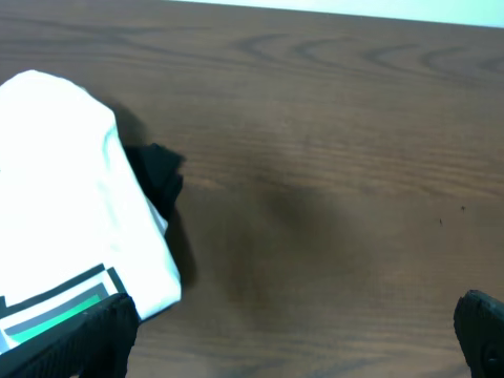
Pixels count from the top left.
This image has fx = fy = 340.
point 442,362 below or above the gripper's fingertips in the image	Below.
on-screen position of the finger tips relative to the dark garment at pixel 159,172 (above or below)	Below.
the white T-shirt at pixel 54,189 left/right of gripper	Left.
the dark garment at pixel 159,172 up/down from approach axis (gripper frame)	7.7cm down.
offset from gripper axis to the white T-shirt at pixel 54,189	20.1cm to the left, then 5.1cm down.
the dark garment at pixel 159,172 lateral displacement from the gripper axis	15.3cm to the left.
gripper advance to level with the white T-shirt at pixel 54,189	18.0cm.
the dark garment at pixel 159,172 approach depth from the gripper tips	27.6cm.
